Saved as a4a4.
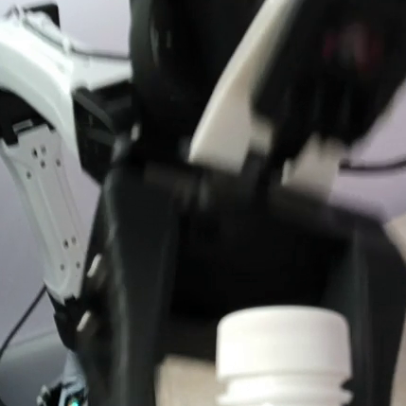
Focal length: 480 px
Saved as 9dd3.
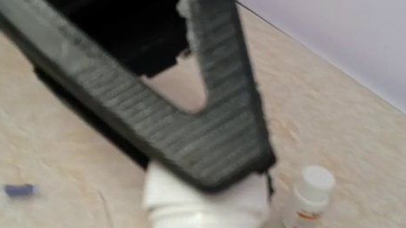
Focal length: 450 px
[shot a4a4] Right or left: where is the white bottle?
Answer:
Right.
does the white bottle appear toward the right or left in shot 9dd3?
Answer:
Right.
